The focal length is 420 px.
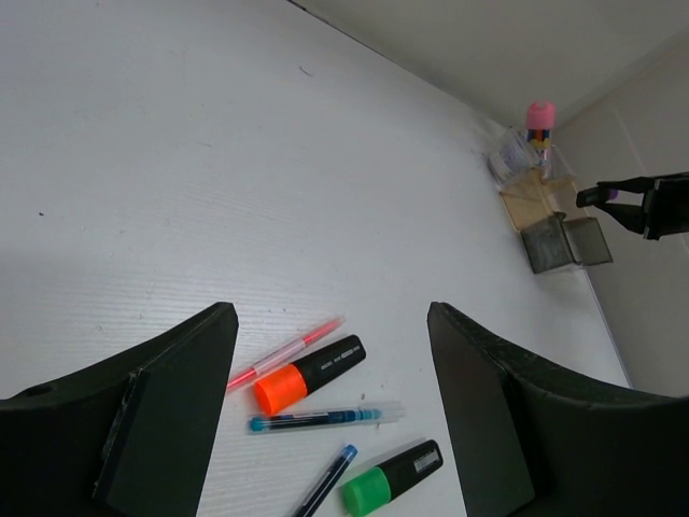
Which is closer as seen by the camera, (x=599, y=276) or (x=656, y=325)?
(x=656, y=325)

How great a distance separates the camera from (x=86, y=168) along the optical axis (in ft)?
0.936

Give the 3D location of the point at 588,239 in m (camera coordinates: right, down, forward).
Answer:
(0.383, -0.040, 0.665)

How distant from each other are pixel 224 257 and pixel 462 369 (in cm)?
24.7

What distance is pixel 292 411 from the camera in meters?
0.305

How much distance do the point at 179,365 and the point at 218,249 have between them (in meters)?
0.236

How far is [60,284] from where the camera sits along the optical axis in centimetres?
24.8

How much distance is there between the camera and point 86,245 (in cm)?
26.5

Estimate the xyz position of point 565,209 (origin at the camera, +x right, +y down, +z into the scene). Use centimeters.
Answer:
(37.4, -9.5, 71.7)

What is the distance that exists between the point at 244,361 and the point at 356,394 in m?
0.101

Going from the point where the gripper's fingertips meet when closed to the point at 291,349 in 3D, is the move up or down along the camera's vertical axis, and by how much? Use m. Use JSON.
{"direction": "down", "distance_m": 0.048}

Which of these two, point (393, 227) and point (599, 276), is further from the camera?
point (599, 276)

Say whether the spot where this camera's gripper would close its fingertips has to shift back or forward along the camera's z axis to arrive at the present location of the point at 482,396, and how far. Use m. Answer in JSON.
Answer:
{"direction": "back", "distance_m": 0.054}

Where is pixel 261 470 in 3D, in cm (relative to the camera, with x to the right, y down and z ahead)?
(-5.7, 13.5, 27.6)

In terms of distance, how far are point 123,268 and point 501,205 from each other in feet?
1.811

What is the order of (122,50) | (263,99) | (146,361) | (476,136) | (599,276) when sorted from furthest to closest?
(599,276) > (476,136) > (263,99) > (122,50) > (146,361)

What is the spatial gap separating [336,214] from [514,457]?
0.354 metres

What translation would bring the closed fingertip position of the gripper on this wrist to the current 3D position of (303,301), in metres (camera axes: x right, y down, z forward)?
(-0.031, 0.014, 0.203)

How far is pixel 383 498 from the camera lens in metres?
0.305

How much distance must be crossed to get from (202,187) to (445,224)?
1.017ft

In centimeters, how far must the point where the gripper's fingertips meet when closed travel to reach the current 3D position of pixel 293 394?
16.5

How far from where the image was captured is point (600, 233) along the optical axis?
2.184 ft

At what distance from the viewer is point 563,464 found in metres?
0.062

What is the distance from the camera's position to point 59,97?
29.4cm

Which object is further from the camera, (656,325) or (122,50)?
(656,325)

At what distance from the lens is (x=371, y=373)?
365 mm

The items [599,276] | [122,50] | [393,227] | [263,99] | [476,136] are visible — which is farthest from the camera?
[599,276]
